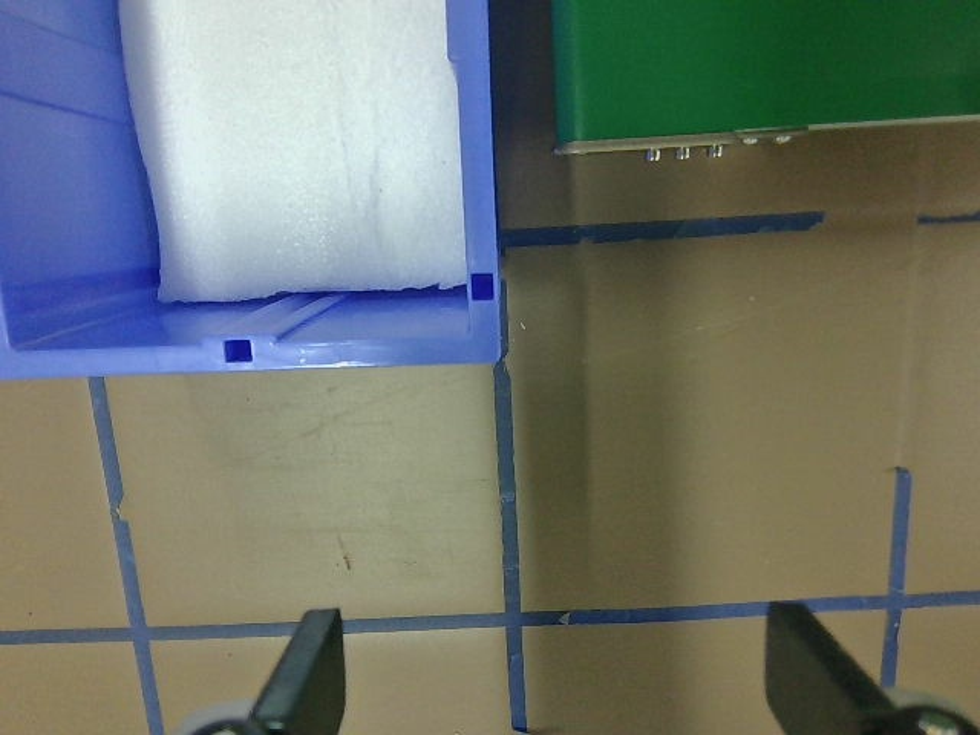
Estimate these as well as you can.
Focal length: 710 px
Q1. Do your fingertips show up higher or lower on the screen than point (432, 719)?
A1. higher

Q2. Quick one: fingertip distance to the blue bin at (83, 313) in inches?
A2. 10.5

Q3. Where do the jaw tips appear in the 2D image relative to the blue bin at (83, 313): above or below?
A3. below

